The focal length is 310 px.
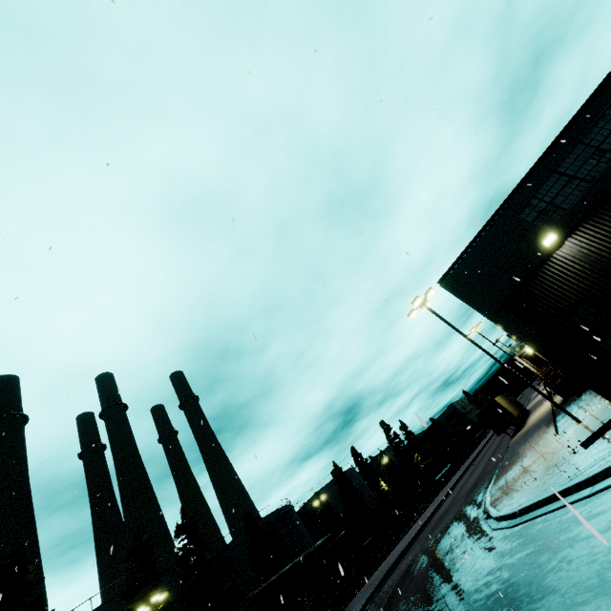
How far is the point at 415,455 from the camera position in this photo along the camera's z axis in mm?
77750

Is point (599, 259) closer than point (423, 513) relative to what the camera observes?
Yes

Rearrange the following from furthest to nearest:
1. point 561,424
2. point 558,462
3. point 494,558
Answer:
point 561,424 > point 558,462 > point 494,558

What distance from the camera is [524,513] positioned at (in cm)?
1102

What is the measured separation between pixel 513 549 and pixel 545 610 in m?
4.39

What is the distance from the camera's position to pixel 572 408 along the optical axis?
66.9 ft

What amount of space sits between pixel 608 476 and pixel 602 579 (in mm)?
3974

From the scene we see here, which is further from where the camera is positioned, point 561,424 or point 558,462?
point 561,424

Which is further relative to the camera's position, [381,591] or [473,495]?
[473,495]

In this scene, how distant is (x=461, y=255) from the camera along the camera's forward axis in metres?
14.1

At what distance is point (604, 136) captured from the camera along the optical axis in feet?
38.9

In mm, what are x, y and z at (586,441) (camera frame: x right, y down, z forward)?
(9980, 4829, 10844)

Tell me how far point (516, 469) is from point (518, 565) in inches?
421

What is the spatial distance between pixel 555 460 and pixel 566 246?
8816mm

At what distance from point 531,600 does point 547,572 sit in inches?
31.9

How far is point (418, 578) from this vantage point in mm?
16203

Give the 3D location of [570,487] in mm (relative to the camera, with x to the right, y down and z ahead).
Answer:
(7988, 5483, 9211)

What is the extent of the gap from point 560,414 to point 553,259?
52.3 feet

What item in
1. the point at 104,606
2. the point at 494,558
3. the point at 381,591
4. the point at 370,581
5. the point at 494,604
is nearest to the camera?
the point at 494,604

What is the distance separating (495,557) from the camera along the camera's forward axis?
1025 centimetres

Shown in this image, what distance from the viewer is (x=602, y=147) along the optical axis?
1184 cm

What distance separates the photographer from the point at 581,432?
468 inches

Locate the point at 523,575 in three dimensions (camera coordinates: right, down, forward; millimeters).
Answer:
(5593, 6914, 7832)
